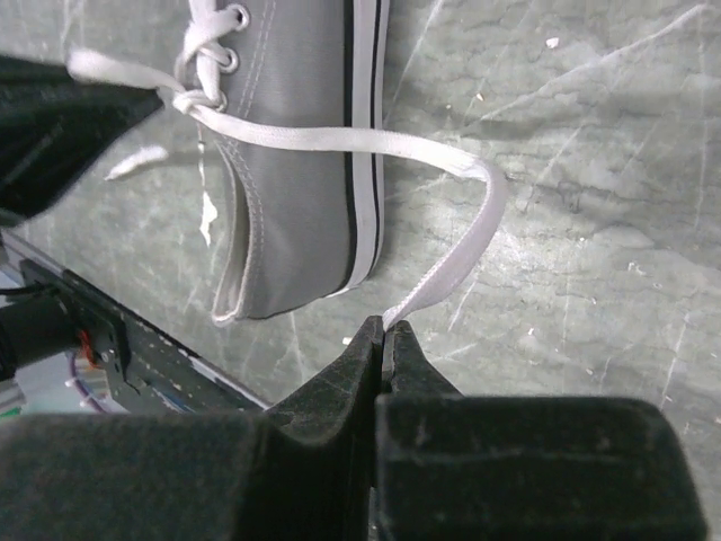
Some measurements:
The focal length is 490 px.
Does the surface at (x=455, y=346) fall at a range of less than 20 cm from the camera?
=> no
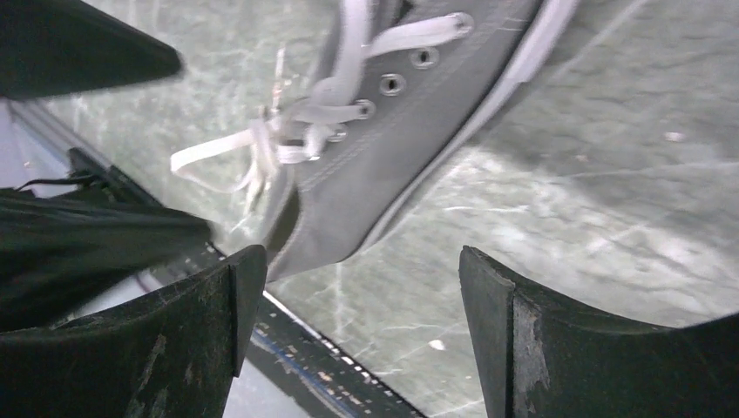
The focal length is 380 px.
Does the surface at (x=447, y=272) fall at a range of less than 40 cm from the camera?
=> yes
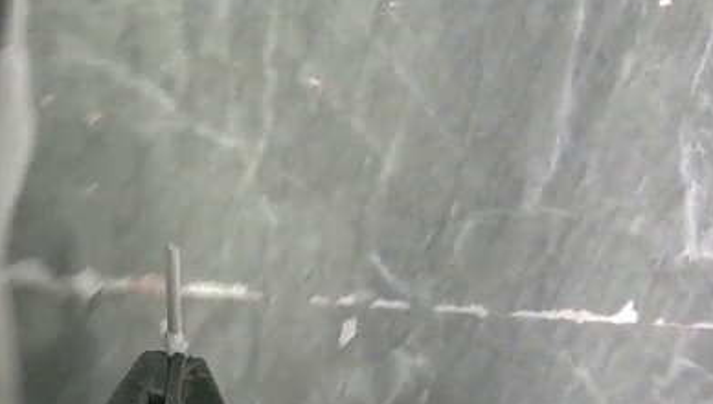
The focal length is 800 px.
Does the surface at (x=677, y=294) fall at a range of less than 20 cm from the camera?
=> no
